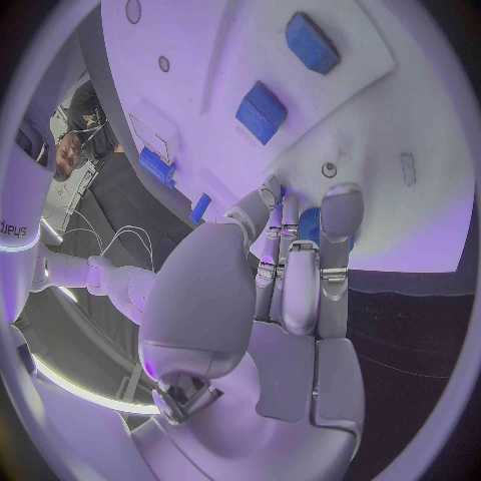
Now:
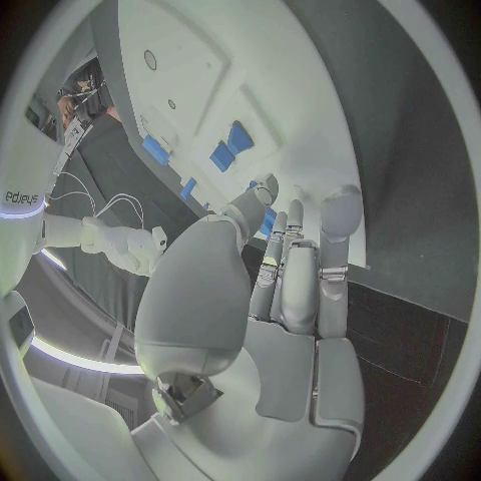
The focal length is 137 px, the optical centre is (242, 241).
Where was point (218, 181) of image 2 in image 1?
[242, 188]
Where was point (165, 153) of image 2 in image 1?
[168, 168]
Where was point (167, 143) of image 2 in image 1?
[165, 143]
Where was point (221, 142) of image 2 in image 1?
[256, 91]
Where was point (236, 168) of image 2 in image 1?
[285, 145]
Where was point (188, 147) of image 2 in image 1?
[195, 145]
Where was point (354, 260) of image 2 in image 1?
[444, 267]
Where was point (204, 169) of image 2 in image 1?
[221, 175]
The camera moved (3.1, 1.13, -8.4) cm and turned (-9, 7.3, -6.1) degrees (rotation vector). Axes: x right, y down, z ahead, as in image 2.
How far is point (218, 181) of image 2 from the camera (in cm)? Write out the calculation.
In image 1: (242, 188)
Lens distortion: too large to triangulate
Depth ≈ 23.1 cm
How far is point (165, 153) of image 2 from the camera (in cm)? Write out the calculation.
In image 1: (168, 168)
Lens distortion: too large to triangulate
Depth ≈ 24.3 cm
